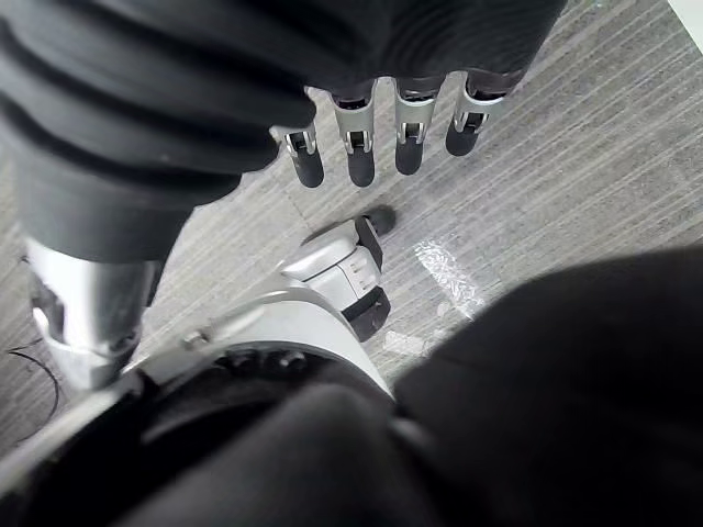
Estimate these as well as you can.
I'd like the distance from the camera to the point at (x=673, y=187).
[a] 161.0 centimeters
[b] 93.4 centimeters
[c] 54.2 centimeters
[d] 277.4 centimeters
[c]
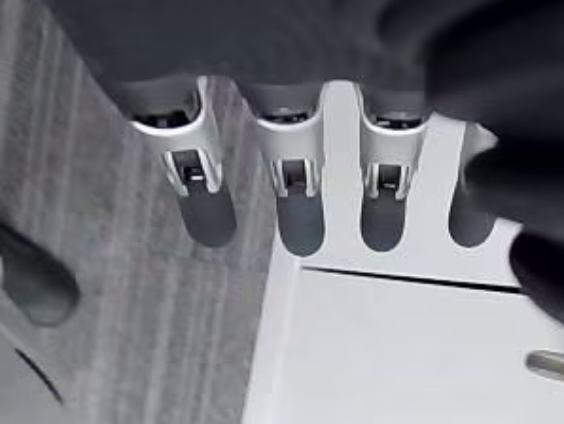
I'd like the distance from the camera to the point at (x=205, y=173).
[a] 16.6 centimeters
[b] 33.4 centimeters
[a]
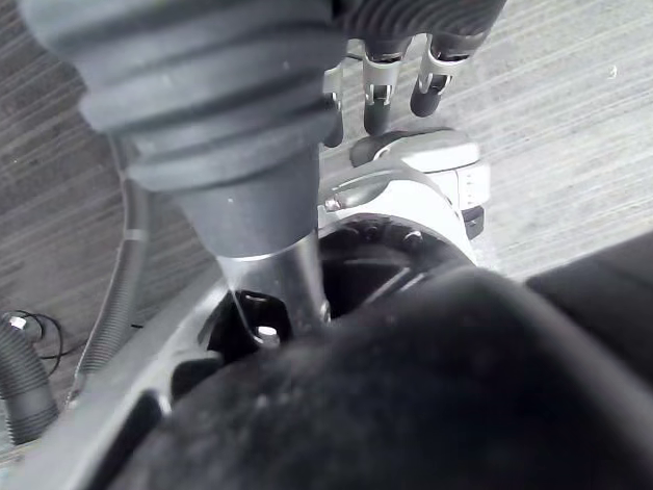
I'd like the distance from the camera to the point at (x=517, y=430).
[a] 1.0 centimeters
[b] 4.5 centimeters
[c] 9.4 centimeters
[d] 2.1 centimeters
[b]
